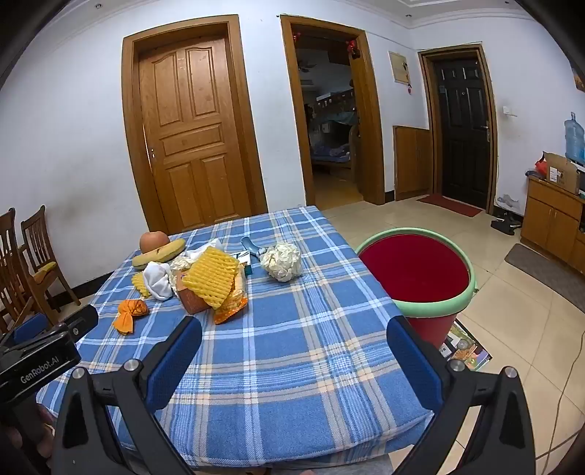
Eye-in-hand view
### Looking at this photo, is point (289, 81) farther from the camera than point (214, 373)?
yes

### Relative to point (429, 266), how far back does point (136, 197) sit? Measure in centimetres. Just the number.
90.3

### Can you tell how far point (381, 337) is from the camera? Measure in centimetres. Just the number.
20.8

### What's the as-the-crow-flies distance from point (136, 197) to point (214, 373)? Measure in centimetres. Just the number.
166.8

